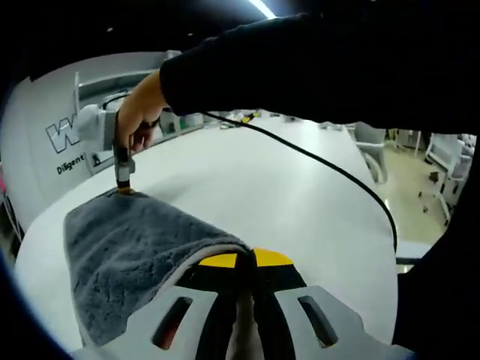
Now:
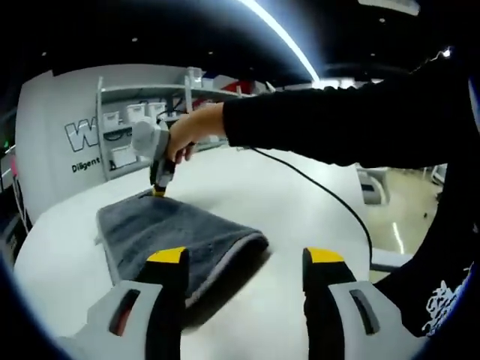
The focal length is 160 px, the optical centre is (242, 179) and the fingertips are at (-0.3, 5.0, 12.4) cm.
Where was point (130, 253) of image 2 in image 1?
[86, 272]
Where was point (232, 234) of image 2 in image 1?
[195, 242]
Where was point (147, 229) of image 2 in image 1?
[105, 238]
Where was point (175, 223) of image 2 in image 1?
[136, 227]
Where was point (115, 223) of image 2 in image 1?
[77, 231]
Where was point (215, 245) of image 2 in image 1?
[175, 258]
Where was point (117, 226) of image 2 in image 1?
[78, 236]
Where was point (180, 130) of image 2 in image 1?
[126, 110]
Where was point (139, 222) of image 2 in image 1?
[100, 229]
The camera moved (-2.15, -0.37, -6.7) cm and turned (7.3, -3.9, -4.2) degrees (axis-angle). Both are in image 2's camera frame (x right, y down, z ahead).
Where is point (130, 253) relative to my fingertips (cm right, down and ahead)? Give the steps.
In image 1: (86, 272)
Lens distortion: too large to triangulate
Depth by eye ≈ 15.5 cm
Right of the camera ≈ -14.7 cm
Down from the camera ≈ 9.7 cm
Offset = (right, down, depth) - fingertips = (-14.7, 9.7, 15.5) - (-0.3, 5.0, 12.4) = (-14.4, 4.7, 3.1) cm
Is that point where the fingertips would close? no
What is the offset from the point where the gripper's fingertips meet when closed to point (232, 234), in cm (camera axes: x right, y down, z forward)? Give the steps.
In image 1: (195, 242)
Lens distortion: too large to triangulate
Depth by eye ≈ 17.7 cm
Right of the camera ≈ -1.1 cm
Down from the camera ≈ 6.4 cm
Offset = (right, down, depth) - fingertips = (-1.1, 6.4, 17.7) - (-0.3, 5.0, 12.4) = (-0.8, 1.4, 5.3) cm
Is that point where the fingertips would close? no
